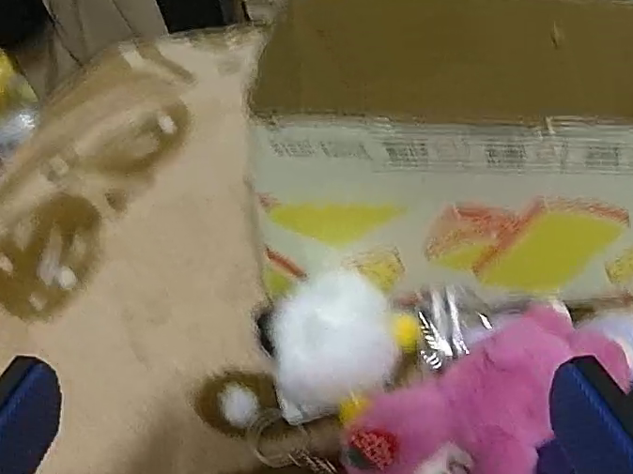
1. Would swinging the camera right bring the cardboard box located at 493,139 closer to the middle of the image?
yes
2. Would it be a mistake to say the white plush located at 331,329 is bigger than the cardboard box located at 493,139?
yes
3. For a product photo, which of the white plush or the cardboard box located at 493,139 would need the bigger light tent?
the cardboard box
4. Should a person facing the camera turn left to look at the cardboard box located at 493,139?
yes
